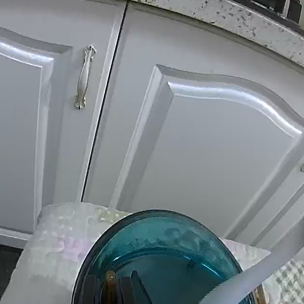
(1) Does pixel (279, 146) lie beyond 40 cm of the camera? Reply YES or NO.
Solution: YES
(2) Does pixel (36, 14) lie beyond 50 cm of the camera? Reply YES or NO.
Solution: NO
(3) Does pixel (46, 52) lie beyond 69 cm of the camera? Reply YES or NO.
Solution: NO
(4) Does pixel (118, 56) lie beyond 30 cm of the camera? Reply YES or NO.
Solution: YES
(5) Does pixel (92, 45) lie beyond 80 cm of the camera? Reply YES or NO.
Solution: NO
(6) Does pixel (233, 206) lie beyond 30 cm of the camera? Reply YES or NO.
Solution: YES
